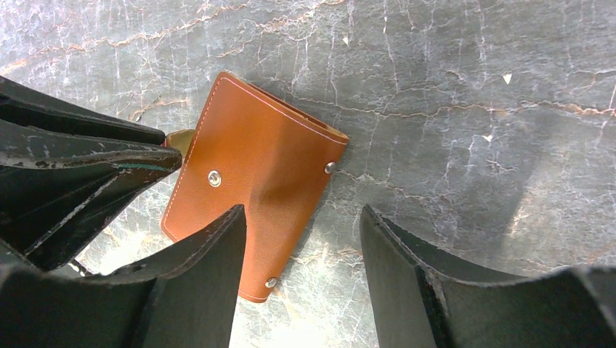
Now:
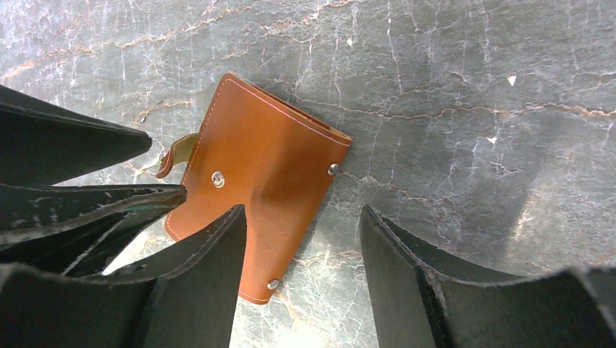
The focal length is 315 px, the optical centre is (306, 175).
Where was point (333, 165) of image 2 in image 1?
[330, 164]
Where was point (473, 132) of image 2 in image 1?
[469, 130]
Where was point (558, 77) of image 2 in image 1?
[552, 76]
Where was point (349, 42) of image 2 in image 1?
[345, 40]
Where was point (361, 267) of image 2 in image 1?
[358, 265]
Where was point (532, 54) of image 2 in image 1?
[527, 53]
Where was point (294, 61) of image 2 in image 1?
[290, 60]
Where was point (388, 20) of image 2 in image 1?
[384, 18]
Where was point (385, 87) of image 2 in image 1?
[381, 85]
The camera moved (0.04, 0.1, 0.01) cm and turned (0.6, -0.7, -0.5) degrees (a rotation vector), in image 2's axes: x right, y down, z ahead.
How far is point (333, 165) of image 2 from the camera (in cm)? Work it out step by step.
In image 1: (330, 164)
Lens distortion: small
Without the rotation = (330, 164) rotated by (-0.6, 0.7, 0.5) degrees = (334, 168)
Parallax in y = 168 - 165 = 3 px, too small to triangulate
Depth by eye ≈ 14.7 cm
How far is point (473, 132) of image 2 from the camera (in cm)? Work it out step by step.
In image 1: (469, 130)
Lens distortion: small
Without the rotation = (469, 130) rotated by (-0.6, 0.7, 0.5) degrees = (474, 135)
Parallax in y = 135 - 132 = 3 px, too small to triangulate
Depth by eye ≈ 12.9 cm
